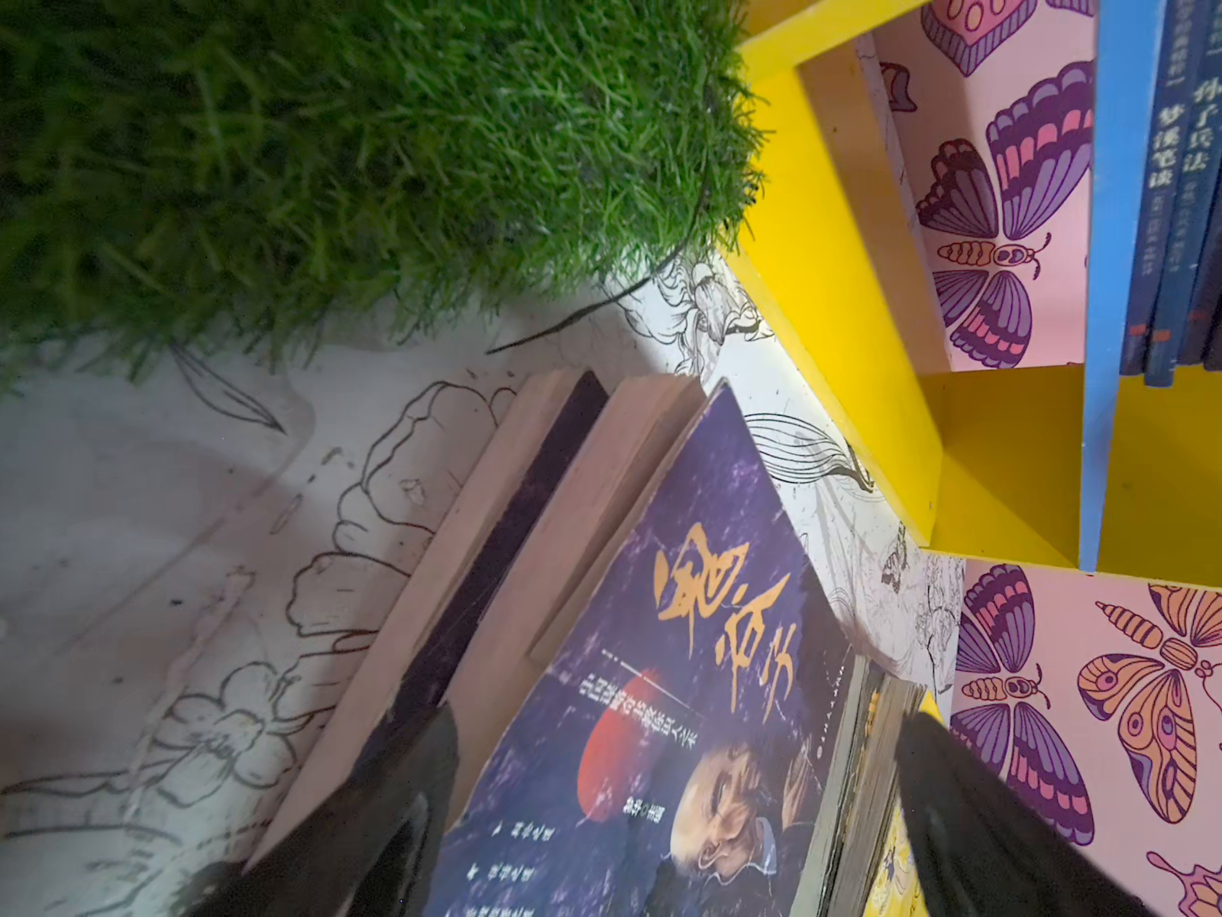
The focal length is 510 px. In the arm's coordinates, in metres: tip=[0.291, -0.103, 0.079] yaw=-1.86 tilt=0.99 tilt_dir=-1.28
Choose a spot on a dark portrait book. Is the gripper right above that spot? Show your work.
Dark portrait book: at (644, 800)
Spot straight below the gripper: (556, 696)
Gap right in the image ≈ 0.042 m
Gap up in the image ≈ -0.046 m
Image right, in the arm's axes = (cos(yaw), sin(yaw)) = (cos(-1.86), sin(-1.86)) = (-0.285, -0.958)
Image up, in the arm's axes = (-sin(yaw), cos(yaw)) = (0.958, -0.285)
Move = gap right × image right + gap up × image up = 0.042 × (-0.285, -0.958) + (-0.046) × (0.958, -0.285) = (-0.056, -0.027) m
Goal = tip + move = (0.291, -0.103) + (-0.056, -0.027) = (0.235, -0.130) m
Length of the move = √((-0.056)² + (-0.027)²) = 0.062 m
Lined up (within 0.02 m)? 0.062 ≥ 0.02, so no
